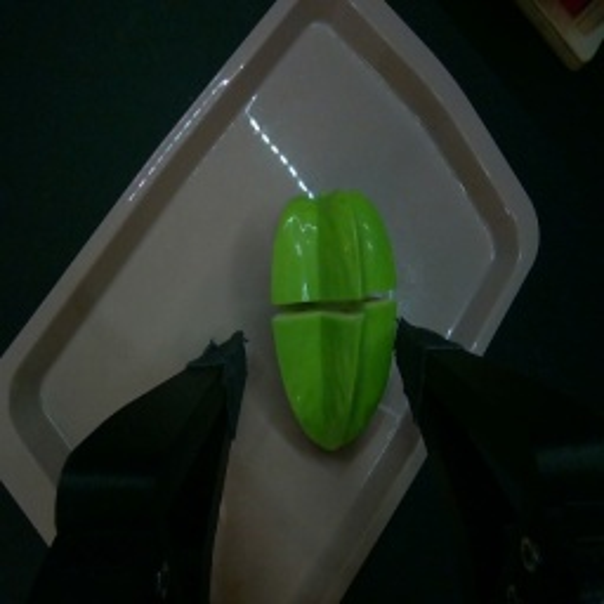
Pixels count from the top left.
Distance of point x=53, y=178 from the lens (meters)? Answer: Estimated at 0.154 m.
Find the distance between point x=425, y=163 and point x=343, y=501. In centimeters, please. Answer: They're about 12.2 cm apart.
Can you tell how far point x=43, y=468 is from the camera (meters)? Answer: Close to 0.140 m.
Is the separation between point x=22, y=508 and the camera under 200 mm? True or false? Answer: True.
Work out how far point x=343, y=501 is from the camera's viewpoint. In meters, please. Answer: Roughly 0.158 m from the viewpoint.
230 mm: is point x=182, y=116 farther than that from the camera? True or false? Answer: False.
